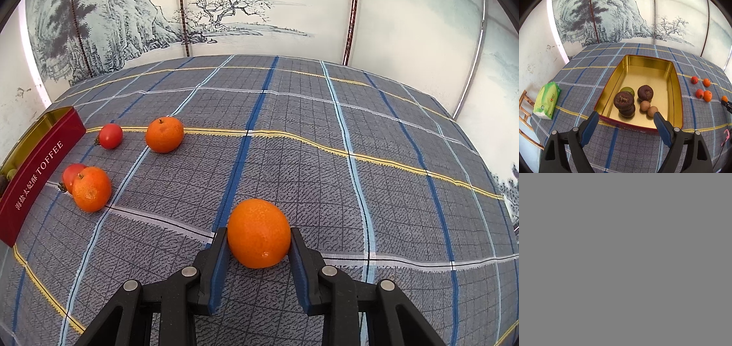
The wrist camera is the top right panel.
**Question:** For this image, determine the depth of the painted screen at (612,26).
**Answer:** 51.6 centimetres

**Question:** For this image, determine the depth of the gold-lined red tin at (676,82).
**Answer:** 19.8 centimetres

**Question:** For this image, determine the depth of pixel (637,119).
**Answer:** 18.0 centimetres

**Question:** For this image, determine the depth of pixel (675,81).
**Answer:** 20.4 centimetres

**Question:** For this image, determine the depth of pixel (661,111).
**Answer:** 18.7 centimetres

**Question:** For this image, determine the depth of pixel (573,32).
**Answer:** 53.3 centimetres

